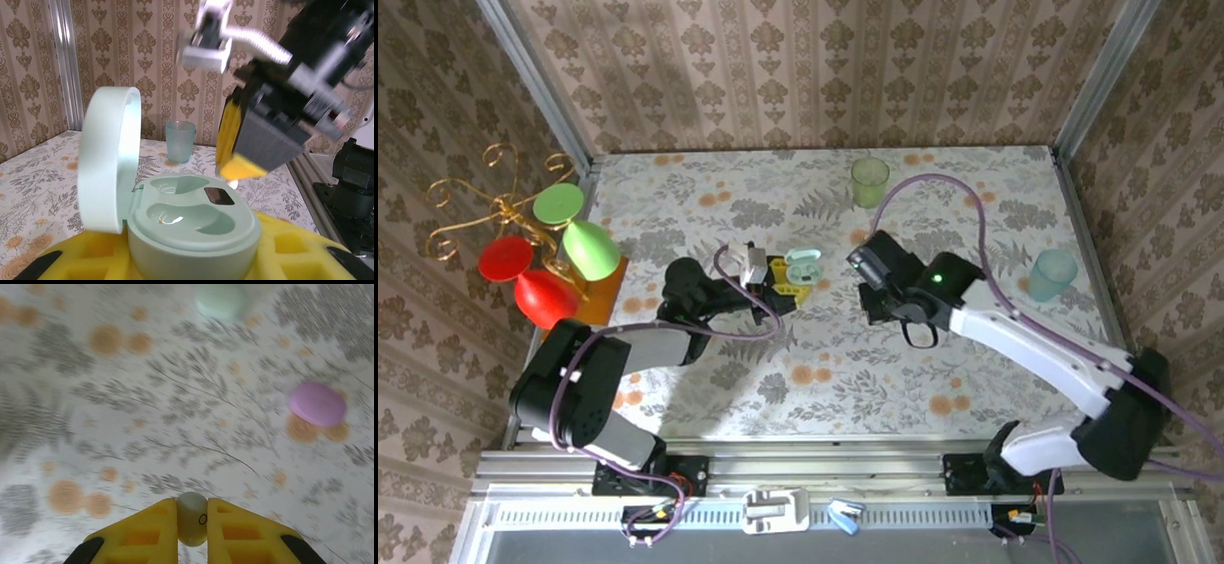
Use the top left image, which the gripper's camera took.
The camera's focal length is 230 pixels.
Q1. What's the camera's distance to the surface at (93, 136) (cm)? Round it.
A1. 6 centimetres.

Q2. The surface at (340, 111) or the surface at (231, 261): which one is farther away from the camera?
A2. The surface at (340, 111).

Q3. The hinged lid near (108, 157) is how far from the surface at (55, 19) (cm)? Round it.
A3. 80 centimetres.

